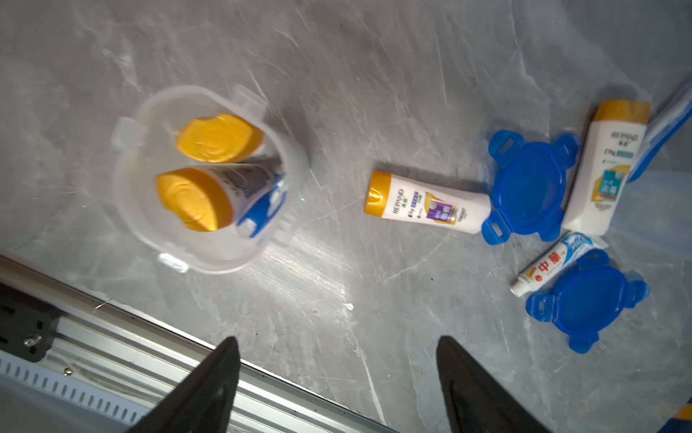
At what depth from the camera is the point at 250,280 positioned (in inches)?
10.72

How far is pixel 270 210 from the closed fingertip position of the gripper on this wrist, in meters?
0.092

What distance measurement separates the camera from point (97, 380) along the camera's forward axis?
296 millimetres

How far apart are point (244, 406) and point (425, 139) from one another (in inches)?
14.67

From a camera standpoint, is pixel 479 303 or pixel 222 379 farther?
pixel 479 303

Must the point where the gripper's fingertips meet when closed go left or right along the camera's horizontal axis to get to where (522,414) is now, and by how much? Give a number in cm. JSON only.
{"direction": "right", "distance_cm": 4.5}

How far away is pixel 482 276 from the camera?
0.279 meters

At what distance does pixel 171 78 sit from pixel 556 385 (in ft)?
1.818

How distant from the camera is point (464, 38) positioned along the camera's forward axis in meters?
0.225

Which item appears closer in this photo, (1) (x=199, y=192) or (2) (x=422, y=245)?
(1) (x=199, y=192)

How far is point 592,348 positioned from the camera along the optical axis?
0.303m

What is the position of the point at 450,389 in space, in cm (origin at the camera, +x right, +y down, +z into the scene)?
(4.0, 5.9, 8.6)

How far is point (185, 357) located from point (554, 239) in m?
0.449

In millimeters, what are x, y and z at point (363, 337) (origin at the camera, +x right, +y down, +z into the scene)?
(31, 141, 292)

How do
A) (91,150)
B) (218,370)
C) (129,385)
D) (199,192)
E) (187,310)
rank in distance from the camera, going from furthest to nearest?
(129,385), (187,310), (91,150), (199,192), (218,370)

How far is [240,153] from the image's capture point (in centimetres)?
12.6

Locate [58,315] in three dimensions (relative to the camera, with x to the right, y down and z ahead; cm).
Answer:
(-32.0, 11.2, 27.7)

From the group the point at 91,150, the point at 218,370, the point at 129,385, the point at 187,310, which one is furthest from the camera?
the point at 129,385

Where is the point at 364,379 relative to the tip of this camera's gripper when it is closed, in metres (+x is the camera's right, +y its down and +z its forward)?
(0.032, 0.147, 0.211)

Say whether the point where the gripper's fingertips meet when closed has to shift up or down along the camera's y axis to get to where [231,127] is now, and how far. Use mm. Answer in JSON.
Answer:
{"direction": "up", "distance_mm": 89}

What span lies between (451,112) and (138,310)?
39.6cm

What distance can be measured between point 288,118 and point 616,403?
1.760 ft

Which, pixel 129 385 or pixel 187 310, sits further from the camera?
pixel 129 385

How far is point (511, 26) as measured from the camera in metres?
0.224

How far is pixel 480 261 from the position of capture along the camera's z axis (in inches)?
10.82

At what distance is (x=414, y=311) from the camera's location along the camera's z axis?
286mm

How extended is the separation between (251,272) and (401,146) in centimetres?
20.5
